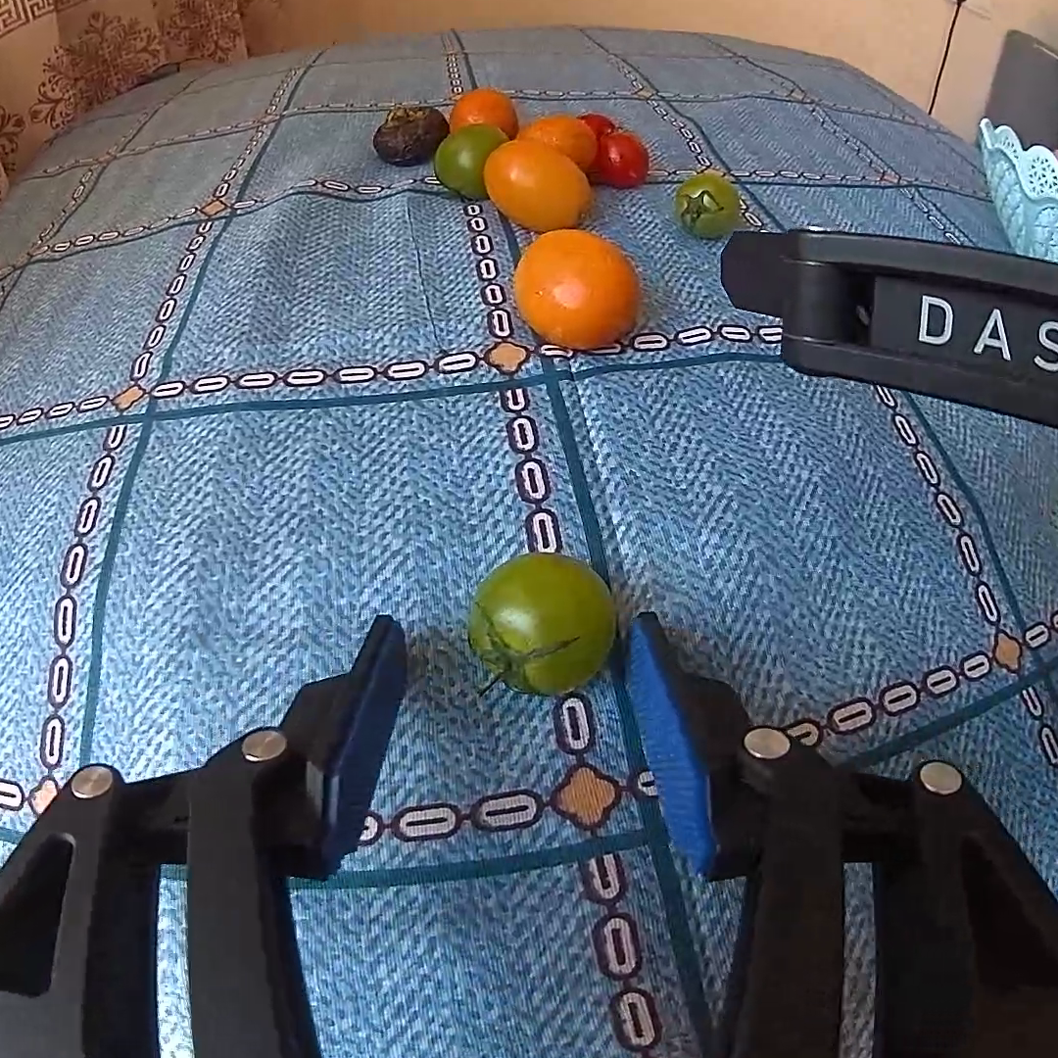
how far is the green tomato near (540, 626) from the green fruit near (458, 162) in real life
The segment joining the green fruit near (458, 162) and the green tomato near (540, 626) has a length of 20.5 cm.

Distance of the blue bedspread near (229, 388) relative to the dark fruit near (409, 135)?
The distance of the dark fruit near (409, 135) from the blue bedspread near (229, 388) is about 16.9 cm.

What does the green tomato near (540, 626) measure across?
The green tomato near (540, 626) is approximately 2.8 cm in width.

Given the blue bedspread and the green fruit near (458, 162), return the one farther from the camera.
As for the blue bedspread and the green fruit near (458, 162), the farther away is the green fruit.

